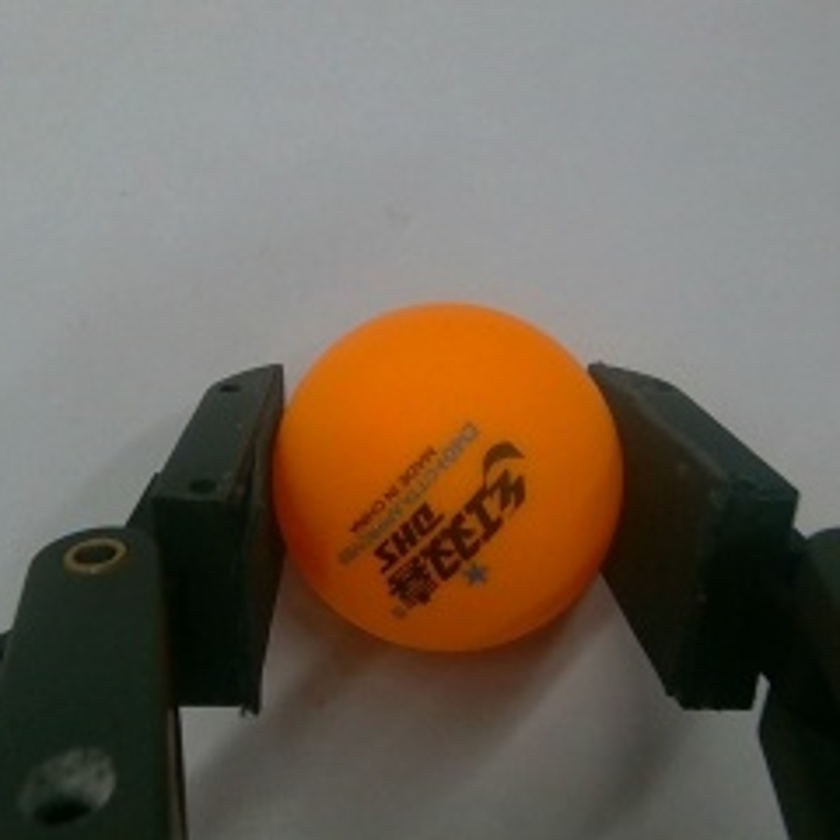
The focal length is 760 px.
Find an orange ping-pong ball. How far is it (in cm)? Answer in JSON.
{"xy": [446, 477], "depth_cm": 6.2}
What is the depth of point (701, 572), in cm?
7.0
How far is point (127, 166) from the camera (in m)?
0.143
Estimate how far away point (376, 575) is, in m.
0.065
